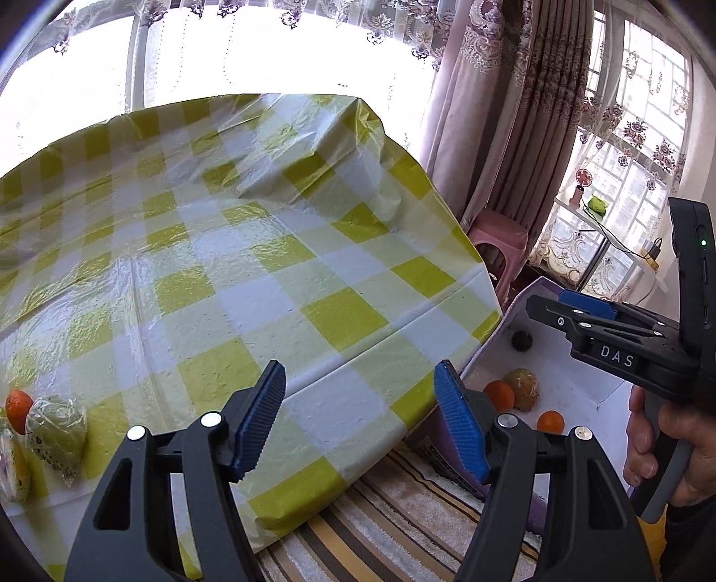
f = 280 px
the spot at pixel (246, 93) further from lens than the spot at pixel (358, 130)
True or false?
True.
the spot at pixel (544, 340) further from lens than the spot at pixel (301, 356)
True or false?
True.
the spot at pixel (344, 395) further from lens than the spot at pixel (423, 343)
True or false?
False.
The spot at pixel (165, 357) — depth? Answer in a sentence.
The camera sees the spot at pixel (165, 357) at a depth of 6.7in.
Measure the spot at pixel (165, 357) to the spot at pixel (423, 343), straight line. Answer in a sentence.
The spot at pixel (423, 343) lies at a distance from the spot at pixel (165, 357) of about 8.3in.
